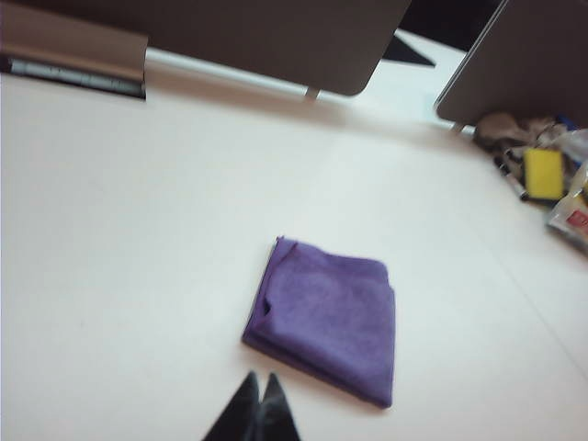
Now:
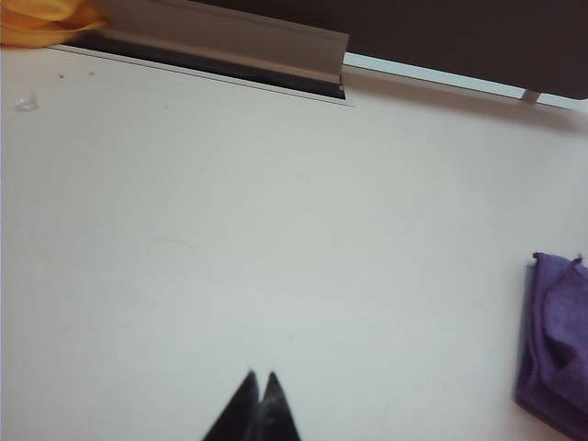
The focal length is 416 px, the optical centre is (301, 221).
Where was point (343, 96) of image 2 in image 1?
[143, 95]
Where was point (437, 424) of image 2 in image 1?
[186, 363]
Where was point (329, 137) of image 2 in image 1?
[128, 143]
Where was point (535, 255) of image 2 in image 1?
[277, 239]
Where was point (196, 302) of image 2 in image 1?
[3, 308]
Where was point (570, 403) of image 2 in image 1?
[266, 338]
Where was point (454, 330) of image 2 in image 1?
[210, 300]
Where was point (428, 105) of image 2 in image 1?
[225, 104]
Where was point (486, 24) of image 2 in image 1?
[269, 36]
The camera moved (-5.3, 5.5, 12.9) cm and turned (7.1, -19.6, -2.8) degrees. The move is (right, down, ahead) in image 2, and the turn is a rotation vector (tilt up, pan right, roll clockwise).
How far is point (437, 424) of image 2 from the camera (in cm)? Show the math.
Same point in image 1: (186, 363)
Lens distortion: small
With the camera's turn undone = (186, 363) rotated by (-7.1, 19.6, 2.8) degrees = (321, 415)
Parallax in x = 321 - 437 = -116 px
Pixels from centre = 321 - 301 = 20 px
Depth = (focal length * move right - pixels from centre * move ahead) / parallax = (416 * (-5.3) - 20 * 12.9) / (-116) = (-2204.8 - 258) / (-116) = -2462.8 / (-116) = 21.2 cm
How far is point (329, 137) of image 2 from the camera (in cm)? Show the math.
Same point in image 1: (128, 143)
Lens distortion: small
With the camera's turn undone = (128, 143) rotated by (-7.1, 19.6, 2.8) degrees = (283, 195)
Parallax in y = 195 - 137 = 58 px
Pixels from centre = 195 - 221 = -26 px
Depth = (focal length * move down - pixels from centre * move ahead) / parallax = (416 * 5.5 - (-26) * 12.9) / 58 = (2288 - (-335.4)) / 58 = 2623.4 / 58 = 45.2 cm
